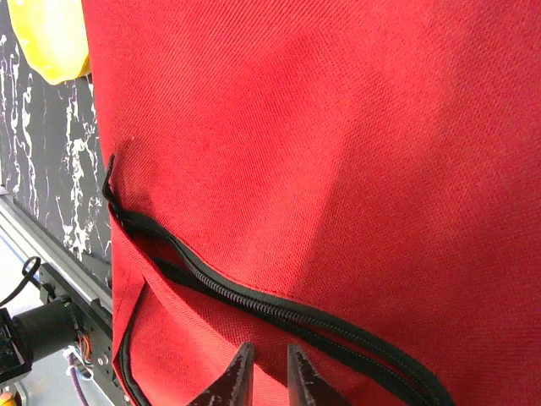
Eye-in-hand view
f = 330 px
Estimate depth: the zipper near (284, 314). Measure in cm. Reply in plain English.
The camera sees the zipper near (284, 314) at a depth of 12.2 cm.
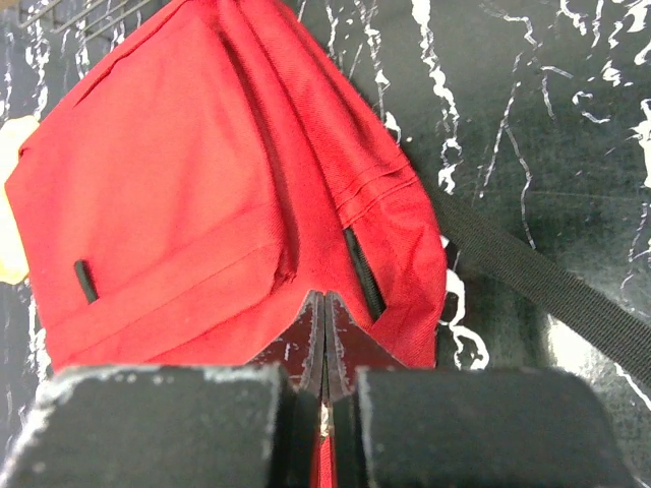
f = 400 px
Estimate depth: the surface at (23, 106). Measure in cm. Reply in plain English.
The camera sees the surface at (23, 106) at a depth of 51.3 cm.
